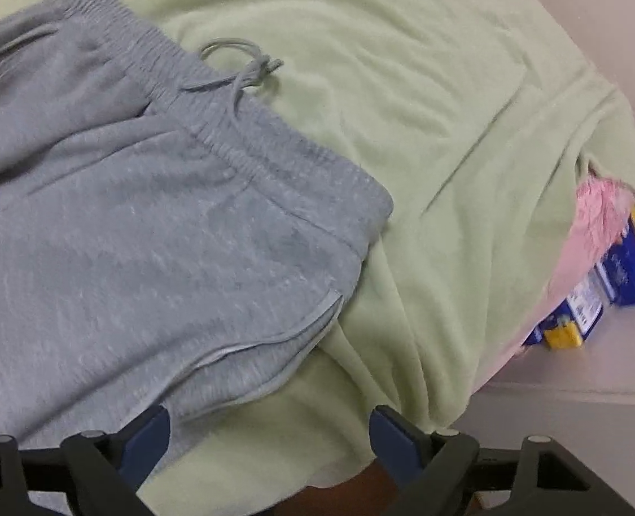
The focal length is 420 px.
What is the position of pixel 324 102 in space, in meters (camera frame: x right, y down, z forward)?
(0.008, -0.129, 0.332)

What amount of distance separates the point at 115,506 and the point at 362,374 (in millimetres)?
216

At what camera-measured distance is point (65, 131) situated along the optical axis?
0.248 meters

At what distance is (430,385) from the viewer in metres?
0.291

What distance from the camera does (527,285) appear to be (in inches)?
13.44

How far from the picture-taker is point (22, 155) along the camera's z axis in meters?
0.235

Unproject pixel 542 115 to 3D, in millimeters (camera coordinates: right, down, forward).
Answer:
(252, -165, 404)

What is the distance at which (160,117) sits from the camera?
26.9 cm

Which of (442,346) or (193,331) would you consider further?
(442,346)

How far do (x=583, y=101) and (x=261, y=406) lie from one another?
1.701ft

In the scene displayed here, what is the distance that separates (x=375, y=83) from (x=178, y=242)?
23.0cm

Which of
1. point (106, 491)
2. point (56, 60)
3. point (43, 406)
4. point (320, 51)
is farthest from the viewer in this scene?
point (320, 51)

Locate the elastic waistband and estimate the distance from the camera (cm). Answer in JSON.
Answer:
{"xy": [180, 76], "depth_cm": 27.9}

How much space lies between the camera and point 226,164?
0.847ft

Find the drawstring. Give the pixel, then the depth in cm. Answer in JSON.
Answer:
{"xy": [255, 69], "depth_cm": 31.0}

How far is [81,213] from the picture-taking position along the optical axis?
23.0 centimetres

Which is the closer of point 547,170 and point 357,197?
point 357,197

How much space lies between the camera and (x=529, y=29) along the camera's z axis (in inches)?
17.96

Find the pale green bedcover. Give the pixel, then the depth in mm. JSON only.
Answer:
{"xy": [412, 111], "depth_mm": 355}

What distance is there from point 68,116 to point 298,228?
18.3 cm
